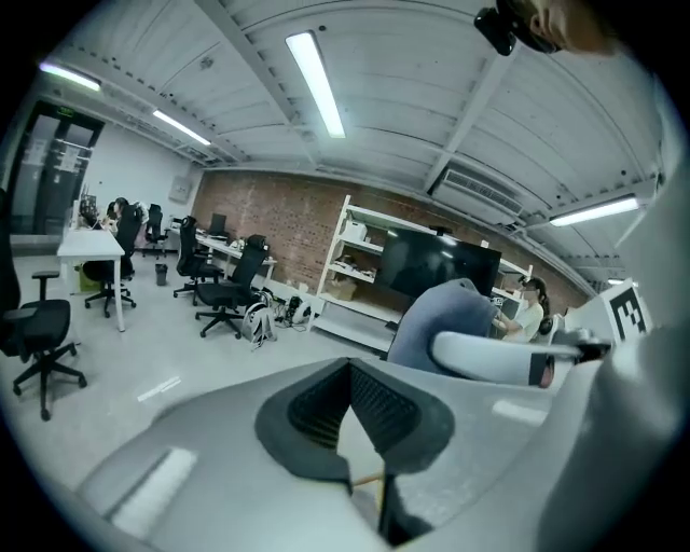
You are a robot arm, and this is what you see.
proximity winner the cloth near (442, 319) vs the surface at (316, 279): cloth near (442, 319)
the surface at (318, 221) camera depth (metres): 2.72
sensor-to-surface at (335, 346) distance (metres): 1.99
the surface at (387, 151)/the surface at (480, 347) closer to camera: surface at (480, 347)
